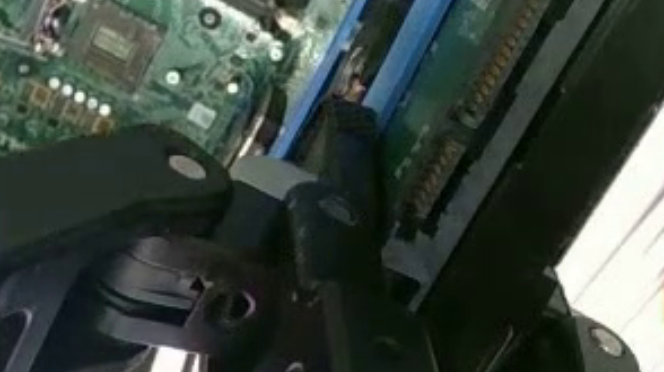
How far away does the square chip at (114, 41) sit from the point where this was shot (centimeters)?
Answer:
47.0 cm
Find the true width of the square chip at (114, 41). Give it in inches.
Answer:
1.6 in
